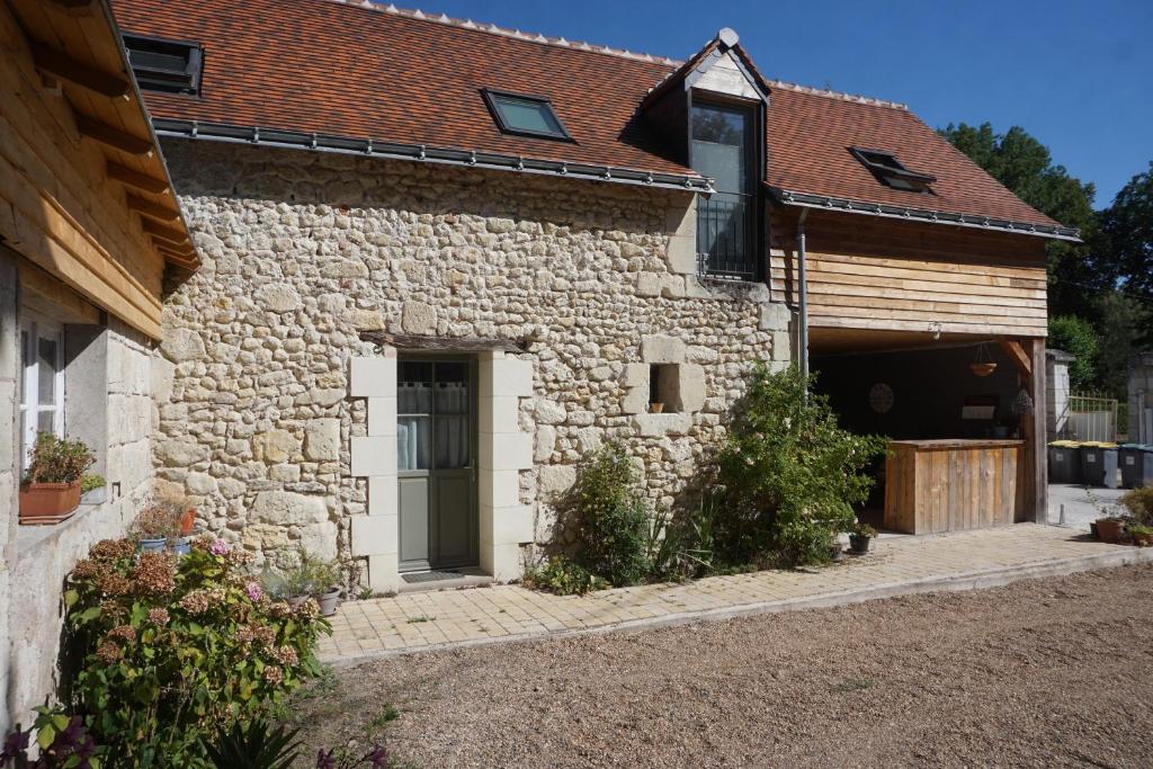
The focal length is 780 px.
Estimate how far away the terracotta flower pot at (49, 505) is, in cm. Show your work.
Edge pixels: (18, 504), (80, 501)
Real size ≈ 27.6 cm
Apparent size = √((80 - 18)² + (504 - 501)²) = 62 px
Depth = focal length · real size / apparent size = 780 · 27.6 / 62 = 347.2 cm
